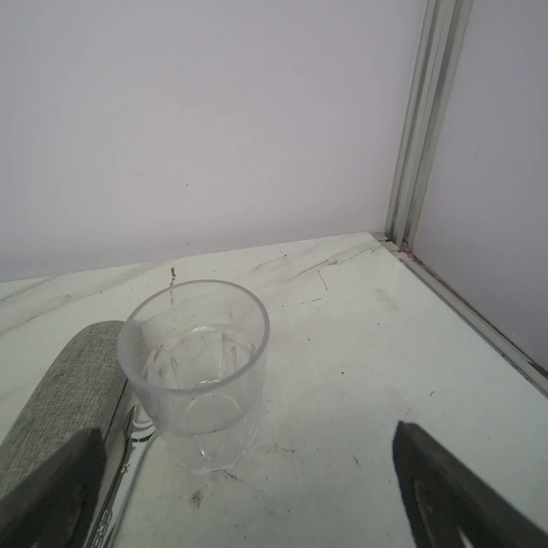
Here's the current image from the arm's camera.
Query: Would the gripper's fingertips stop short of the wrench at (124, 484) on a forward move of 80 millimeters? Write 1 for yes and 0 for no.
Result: 0
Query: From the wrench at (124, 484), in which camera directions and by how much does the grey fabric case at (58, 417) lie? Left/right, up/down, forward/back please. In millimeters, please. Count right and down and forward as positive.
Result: -43, -37, +4
